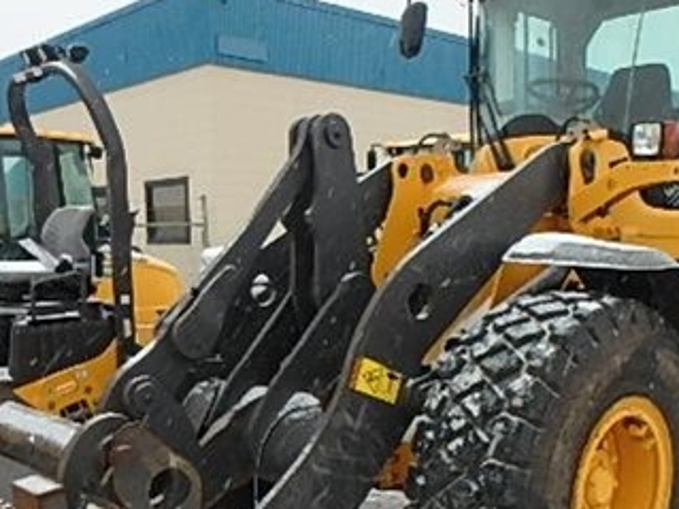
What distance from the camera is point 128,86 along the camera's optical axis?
658 inches

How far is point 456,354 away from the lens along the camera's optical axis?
260cm

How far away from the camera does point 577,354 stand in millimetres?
2529

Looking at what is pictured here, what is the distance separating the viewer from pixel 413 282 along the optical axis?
272 cm

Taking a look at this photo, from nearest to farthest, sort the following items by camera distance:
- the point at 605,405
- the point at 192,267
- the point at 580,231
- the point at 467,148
the point at 605,405, the point at 580,231, the point at 467,148, the point at 192,267

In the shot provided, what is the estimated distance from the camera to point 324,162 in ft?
9.83

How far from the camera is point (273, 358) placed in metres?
3.12

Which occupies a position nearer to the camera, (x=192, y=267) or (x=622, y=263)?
(x=622, y=263)

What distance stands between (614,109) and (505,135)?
0.54 meters

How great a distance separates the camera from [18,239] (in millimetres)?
7586

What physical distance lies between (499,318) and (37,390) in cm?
300

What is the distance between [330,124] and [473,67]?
1.61 metres

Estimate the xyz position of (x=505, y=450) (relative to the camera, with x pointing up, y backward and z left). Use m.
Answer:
(-0.52, -2.39, -0.44)

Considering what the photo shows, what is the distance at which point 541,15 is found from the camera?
4.15 m

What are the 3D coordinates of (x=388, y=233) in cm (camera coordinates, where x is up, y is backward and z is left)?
(8, -368, -20)

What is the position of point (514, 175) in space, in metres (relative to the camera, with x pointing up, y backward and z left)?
(0.27, -3.09, -0.59)

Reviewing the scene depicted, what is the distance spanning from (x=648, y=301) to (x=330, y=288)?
1.09m

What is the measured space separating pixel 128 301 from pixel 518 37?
2.11m

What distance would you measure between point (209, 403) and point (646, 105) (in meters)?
2.18

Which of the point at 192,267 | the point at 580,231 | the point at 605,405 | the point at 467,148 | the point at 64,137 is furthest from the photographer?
the point at 192,267

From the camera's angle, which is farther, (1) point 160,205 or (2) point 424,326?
(1) point 160,205

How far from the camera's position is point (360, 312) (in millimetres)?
3061

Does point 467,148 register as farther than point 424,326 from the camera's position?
Yes
